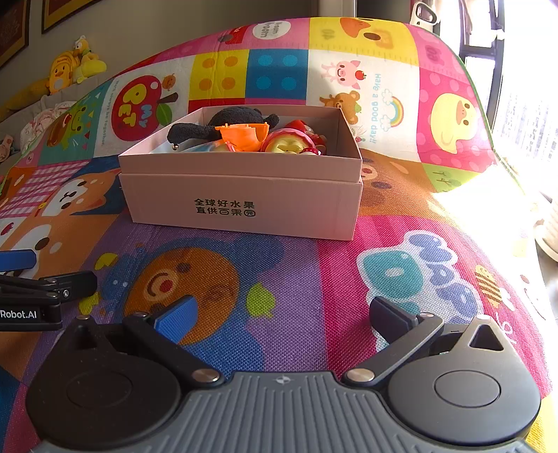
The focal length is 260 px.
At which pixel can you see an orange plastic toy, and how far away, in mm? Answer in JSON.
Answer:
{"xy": [245, 136], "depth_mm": 234}

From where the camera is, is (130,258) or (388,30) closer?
(130,258)

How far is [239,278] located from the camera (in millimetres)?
173

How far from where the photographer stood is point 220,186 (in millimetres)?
186

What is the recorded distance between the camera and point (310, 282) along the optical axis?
169 mm

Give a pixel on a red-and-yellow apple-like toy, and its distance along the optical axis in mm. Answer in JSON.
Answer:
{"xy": [287, 143], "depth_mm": 230}

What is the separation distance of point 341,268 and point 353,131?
0.303 meters

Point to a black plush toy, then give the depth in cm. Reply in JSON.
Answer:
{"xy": [234, 120], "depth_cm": 26.8}

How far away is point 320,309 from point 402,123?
0.380m

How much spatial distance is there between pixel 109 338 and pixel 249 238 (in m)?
0.141

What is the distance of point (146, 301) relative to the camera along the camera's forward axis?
154 mm

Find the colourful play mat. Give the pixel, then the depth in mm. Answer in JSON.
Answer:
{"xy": [315, 266], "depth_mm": 182}

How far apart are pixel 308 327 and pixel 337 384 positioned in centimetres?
9.2

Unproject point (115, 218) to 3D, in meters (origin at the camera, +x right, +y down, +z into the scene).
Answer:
(-0.169, -0.010, 0.233)

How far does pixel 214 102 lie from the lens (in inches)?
15.49

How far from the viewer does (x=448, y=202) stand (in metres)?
0.315

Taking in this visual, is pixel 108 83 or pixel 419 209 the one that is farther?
pixel 108 83

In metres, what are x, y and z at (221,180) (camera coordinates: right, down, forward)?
(-0.041, -0.033, 0.184)

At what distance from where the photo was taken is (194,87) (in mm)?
387

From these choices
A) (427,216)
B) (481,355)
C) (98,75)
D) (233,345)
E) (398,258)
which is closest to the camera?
(481,355)

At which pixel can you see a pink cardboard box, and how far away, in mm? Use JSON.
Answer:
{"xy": [245, 206], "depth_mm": 194}

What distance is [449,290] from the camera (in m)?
0.152
